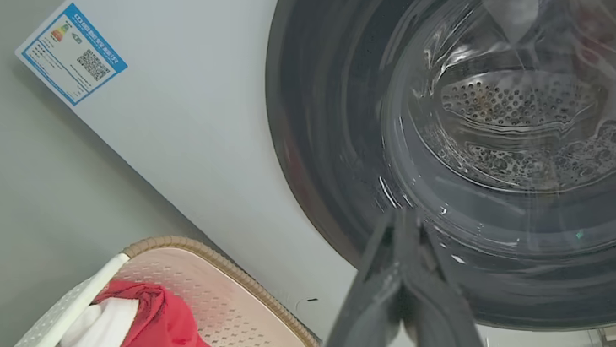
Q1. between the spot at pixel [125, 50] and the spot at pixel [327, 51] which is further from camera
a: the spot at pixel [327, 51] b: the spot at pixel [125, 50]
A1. b

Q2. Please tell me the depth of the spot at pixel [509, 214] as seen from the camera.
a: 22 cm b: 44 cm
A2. b

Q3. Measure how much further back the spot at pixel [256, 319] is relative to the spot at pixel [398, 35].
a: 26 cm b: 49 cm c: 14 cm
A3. c

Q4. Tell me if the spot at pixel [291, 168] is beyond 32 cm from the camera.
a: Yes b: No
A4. a

